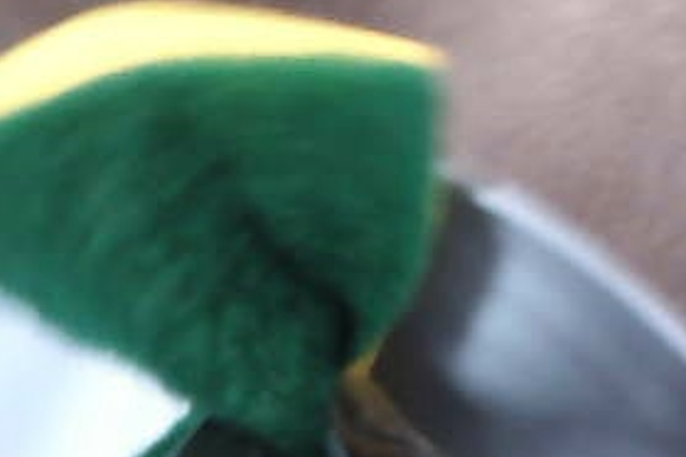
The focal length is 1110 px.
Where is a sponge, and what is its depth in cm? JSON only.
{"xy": [190, 180], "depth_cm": 12.1}
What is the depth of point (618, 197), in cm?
28.2
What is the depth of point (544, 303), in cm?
21.3
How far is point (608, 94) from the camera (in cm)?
29.2
